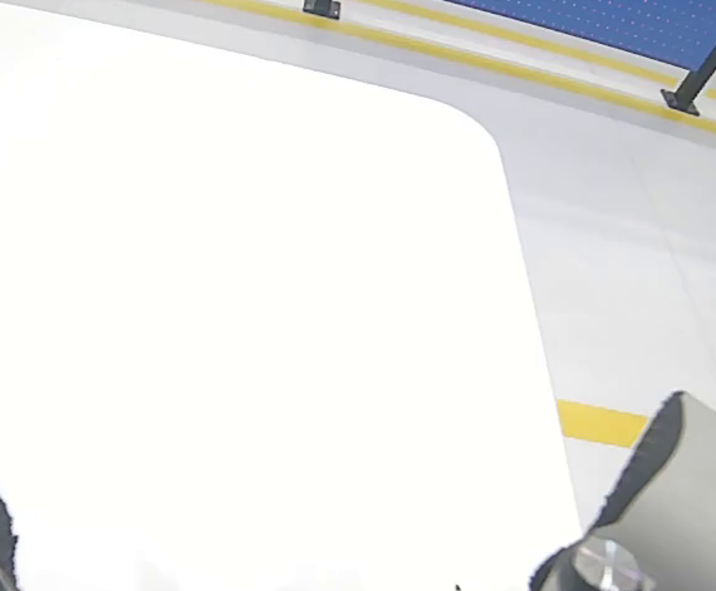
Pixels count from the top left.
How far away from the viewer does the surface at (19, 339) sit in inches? 9.4
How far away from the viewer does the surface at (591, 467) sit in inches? 47.6
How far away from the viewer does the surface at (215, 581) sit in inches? 7.6
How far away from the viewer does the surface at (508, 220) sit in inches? 15.4
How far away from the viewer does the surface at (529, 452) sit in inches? 10.7
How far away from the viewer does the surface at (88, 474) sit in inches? 8.1
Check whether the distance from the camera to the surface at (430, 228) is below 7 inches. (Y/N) N
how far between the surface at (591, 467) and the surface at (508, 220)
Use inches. 38.5
